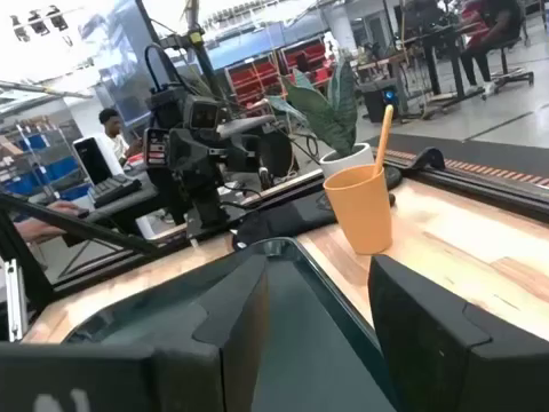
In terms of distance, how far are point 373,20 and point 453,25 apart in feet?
3.740

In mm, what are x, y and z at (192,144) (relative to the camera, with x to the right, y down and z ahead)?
(-116, -87, 530)

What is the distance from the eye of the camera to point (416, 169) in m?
0.689

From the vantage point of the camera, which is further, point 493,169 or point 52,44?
point 52,44

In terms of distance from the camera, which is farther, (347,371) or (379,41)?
(379,41)

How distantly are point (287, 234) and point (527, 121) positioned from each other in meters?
4.099

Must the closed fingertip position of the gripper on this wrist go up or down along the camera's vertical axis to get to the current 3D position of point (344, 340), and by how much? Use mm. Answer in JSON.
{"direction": "down", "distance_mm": 113}

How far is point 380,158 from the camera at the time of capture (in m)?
0.472

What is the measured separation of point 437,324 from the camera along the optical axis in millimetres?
65

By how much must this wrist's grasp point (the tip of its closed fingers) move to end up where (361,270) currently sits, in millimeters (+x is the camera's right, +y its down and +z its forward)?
(98, 63, 356)

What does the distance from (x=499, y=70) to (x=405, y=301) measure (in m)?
6.615

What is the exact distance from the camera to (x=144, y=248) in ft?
2.527

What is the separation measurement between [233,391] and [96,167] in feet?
6.844

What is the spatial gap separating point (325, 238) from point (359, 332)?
0.253m

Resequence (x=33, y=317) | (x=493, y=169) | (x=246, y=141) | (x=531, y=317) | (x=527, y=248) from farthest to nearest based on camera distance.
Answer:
(x=493, y=169)
(x=33, y=317)
(x=246, y=141)
(x=527, y=248)
(x=531, y=317)

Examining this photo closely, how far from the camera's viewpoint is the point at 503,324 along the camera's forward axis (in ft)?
0.211

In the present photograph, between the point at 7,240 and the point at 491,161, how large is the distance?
136.10 inches

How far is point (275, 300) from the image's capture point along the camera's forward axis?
1.522ft

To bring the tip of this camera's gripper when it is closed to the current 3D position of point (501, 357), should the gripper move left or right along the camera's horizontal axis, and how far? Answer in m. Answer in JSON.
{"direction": "right", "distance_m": 0.020}

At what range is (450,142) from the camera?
396.4 cm

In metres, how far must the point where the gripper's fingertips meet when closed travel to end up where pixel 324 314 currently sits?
0.319

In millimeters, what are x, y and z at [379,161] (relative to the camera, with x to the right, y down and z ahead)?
(135, -57, 473)

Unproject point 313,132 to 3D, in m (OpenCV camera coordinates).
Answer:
(0.071, -0.133, 0.666)

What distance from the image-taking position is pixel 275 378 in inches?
13.60

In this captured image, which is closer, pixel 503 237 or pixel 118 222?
pixel 503 237

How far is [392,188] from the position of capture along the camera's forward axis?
26.91 inches

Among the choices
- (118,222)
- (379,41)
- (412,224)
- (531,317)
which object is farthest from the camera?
(379,41)
